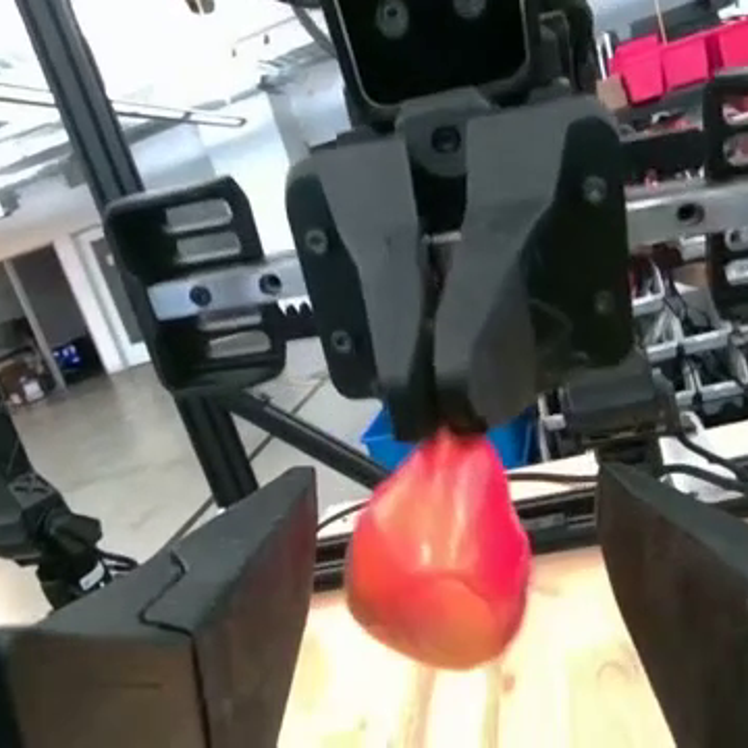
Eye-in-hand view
- measured fingertip distance to the small red fruit (cm): 2.9
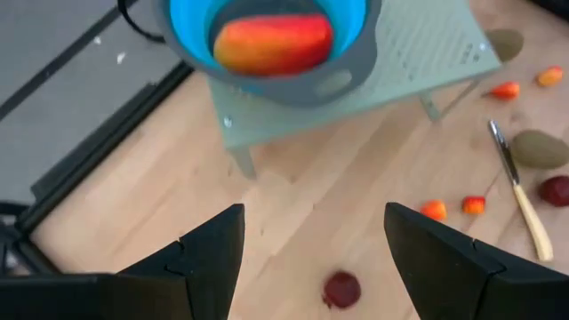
- measured fingertip distance to the dark red ball (cm): 30.3
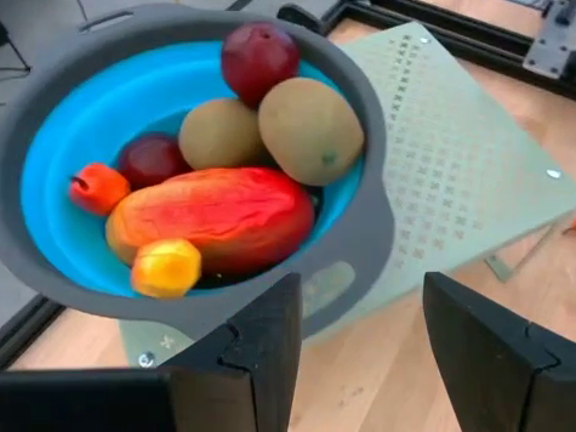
- measured fingertip distance to the blue bowl at pixel (x=36, y=165) (cm): 20.1
